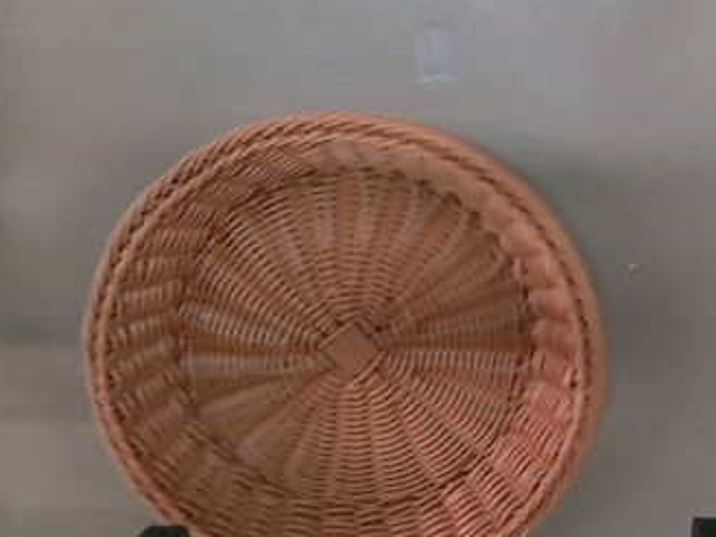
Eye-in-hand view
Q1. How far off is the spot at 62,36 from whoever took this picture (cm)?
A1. About 52.5 cm from the camera.

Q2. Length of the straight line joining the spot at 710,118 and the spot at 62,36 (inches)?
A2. approx 15.3 in

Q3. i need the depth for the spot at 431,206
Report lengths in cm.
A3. It's about 50.5 cm away.

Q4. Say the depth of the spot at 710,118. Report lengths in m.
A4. That's 0.481 m.

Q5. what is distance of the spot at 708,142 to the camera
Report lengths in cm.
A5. The spot at 708,142 sits about 48.5 cm away.

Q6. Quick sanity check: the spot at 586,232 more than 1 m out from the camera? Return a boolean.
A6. false

